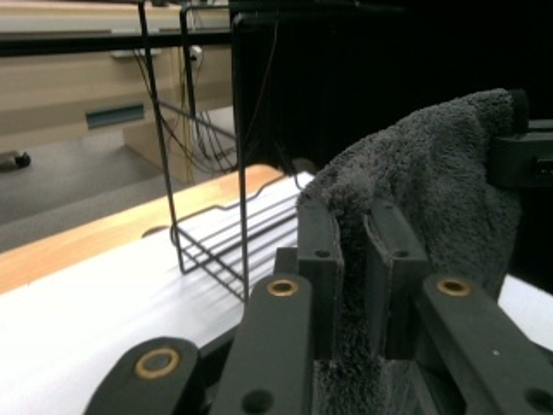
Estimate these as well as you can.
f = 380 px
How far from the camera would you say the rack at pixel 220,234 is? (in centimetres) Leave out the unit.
47.7
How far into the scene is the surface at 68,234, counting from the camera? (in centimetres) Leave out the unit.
49.4
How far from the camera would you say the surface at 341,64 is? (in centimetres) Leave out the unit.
137.5
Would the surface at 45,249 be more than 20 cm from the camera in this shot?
yes
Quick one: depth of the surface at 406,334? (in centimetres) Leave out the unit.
7.6
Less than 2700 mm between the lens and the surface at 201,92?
yes
